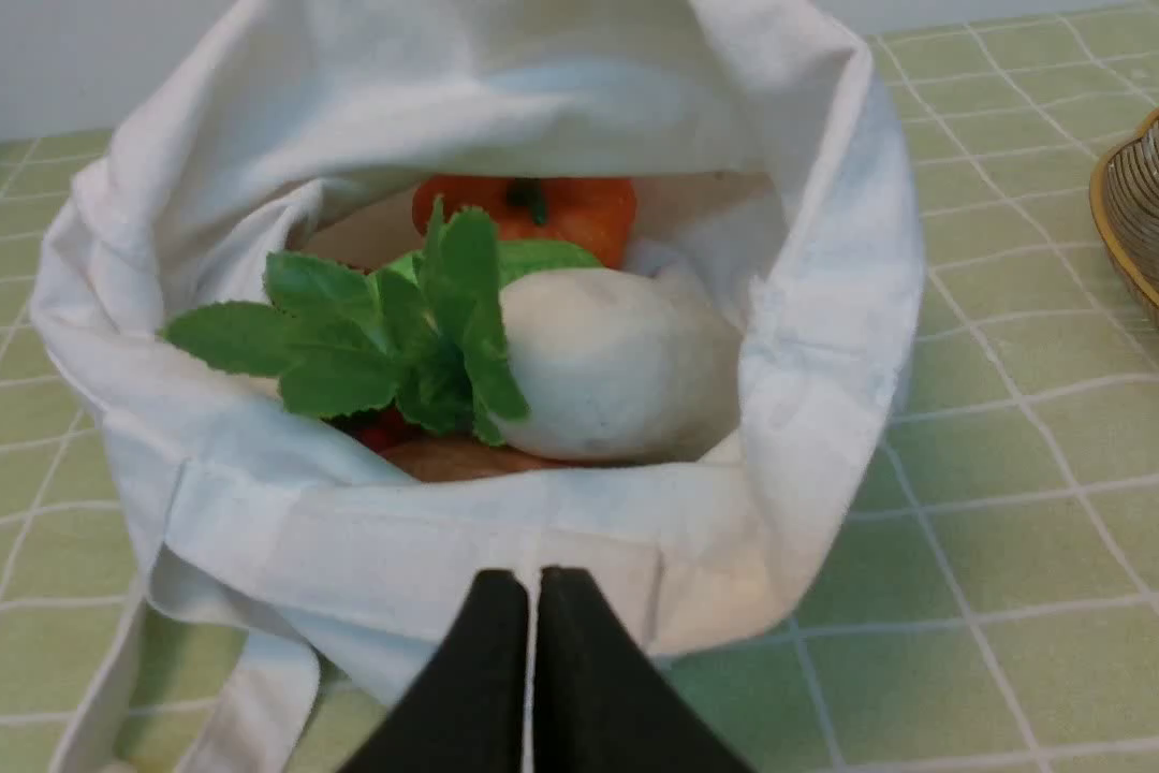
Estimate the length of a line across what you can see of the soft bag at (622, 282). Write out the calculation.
Real size: about 18.3 cm
Edge pixels: (102, 432), (916, 198)
Size in pixels = sqrt((916 - 102)^2 + (432 - 198)^2) = 847 px
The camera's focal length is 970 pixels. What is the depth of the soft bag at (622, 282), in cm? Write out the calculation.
Distance = focal length * real size / size in pixels = 970 * 18.3 / 847 = 21.0 cm
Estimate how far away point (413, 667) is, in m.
0.20
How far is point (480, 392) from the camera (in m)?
0.19
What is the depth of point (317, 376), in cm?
19.1
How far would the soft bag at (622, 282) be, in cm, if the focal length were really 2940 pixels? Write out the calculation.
Distance = focal length * real size / size in pixels = 2940 * 18.3 / 847 = 63.5 cm
